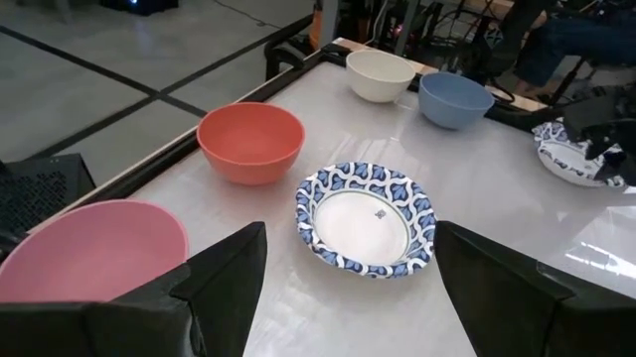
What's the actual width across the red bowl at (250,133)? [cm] Looks like 14.7 cm.
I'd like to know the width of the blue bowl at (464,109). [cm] Looks like 13.1 cm.
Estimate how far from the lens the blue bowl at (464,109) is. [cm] I'd estimate 61.5 cm.
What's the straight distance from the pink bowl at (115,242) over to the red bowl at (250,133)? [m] Looks like 0.254 m.
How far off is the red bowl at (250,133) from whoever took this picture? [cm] The camera is 52.3 cm from the red bowl at (250,133).
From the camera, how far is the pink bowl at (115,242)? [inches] Around 13.5 in.
